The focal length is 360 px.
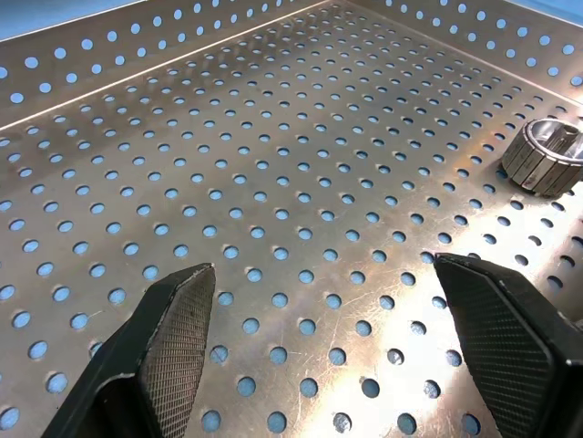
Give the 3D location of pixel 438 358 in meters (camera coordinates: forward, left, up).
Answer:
(0.137, -0.057, -0.053)

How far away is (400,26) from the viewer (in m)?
0.295

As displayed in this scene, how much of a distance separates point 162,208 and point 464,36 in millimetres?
260

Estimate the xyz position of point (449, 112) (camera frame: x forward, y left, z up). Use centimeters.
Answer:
(23.1, -10.2, 7.0)

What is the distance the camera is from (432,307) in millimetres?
149

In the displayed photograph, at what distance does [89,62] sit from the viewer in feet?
0.689

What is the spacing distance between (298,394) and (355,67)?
0.216 metres

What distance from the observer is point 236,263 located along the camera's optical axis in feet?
0.513

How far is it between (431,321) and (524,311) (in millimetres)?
84

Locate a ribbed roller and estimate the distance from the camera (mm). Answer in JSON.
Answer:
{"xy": [546, 158], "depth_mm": 179}

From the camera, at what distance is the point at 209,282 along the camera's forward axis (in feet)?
0.365

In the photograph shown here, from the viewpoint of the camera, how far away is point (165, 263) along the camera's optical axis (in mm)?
154

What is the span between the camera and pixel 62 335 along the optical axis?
0.438 ft

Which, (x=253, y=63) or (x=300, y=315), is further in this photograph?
(x=253, y=63)

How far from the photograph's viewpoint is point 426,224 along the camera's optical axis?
0.574 feet

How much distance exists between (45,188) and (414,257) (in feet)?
0.591

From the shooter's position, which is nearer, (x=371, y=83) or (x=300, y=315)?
(x=300, y=315)

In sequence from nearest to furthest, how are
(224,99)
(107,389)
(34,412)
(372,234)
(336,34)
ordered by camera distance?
(107,389) → (34,412) → (372,234) → (224,99) → (336,34)
